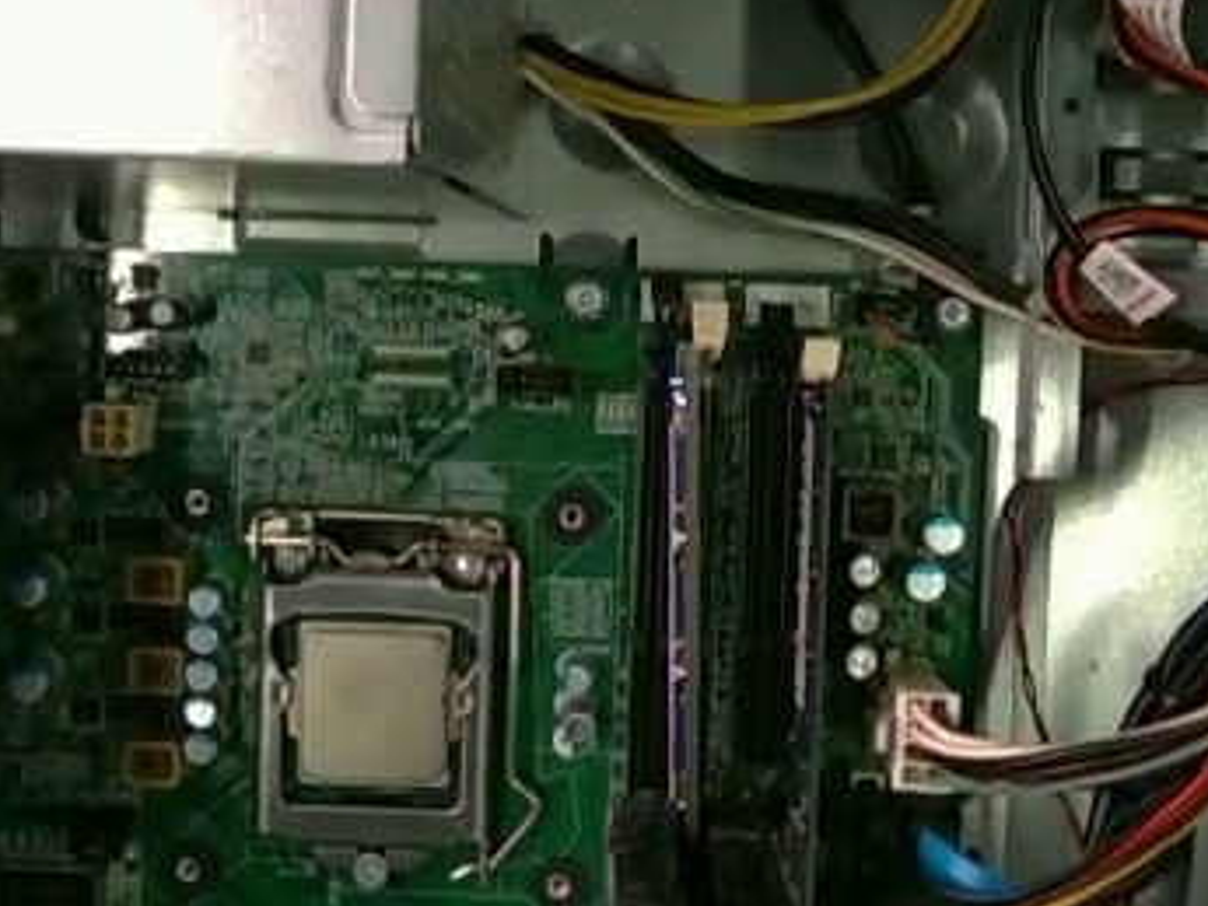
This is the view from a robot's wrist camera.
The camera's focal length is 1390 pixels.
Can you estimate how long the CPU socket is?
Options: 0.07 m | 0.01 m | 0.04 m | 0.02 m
0.07 m
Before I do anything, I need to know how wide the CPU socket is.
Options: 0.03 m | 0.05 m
0.05 m
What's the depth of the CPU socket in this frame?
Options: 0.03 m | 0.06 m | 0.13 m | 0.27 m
0.27 m
